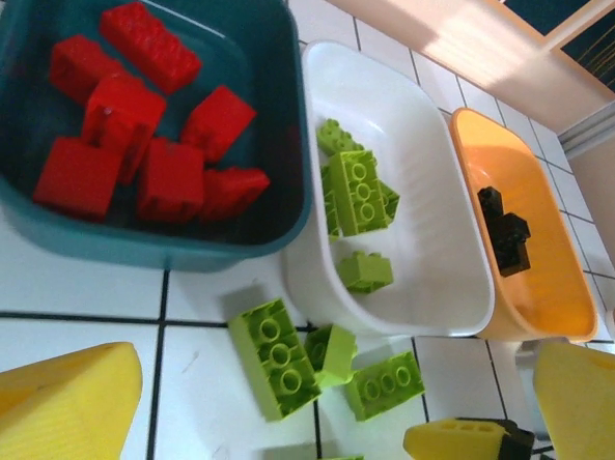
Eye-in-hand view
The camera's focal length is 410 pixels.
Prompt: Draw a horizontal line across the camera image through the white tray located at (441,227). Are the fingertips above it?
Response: No.

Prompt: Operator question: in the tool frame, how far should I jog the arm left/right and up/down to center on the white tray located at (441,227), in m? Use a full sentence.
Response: It's 0.097 metres right and 0.102 metres down in the gripper's frame.

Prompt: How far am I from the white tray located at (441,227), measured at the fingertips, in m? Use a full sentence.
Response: The gap between the jaw tips and the white tray located at (441,227) is about 0.292 metres.

